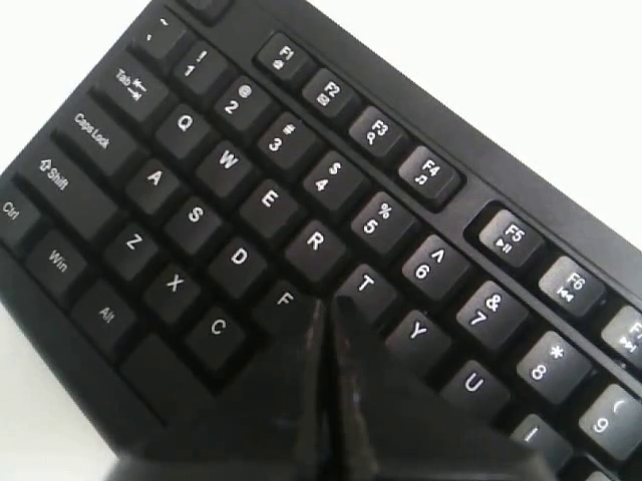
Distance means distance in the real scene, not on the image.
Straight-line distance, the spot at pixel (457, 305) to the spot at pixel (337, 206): 43 millimetres.
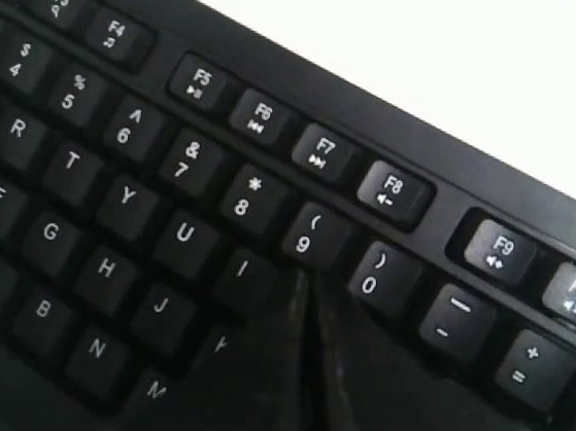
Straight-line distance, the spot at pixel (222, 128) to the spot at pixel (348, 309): 63 millimetres.
